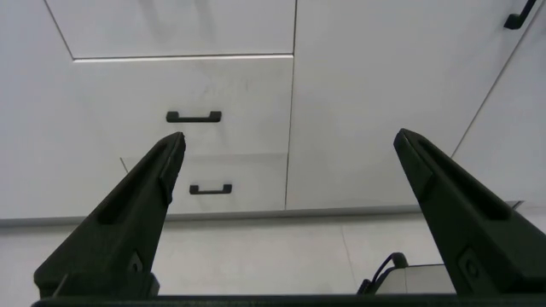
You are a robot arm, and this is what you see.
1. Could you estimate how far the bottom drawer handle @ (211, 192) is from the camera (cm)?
~65.1 centimetres
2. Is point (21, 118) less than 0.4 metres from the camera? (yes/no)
No
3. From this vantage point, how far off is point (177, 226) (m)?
~0.811 metres
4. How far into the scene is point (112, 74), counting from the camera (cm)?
~47.2 centimetres
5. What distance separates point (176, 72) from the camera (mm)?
~471 millimetres
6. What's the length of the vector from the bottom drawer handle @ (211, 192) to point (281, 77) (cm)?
~31.8 centimetres
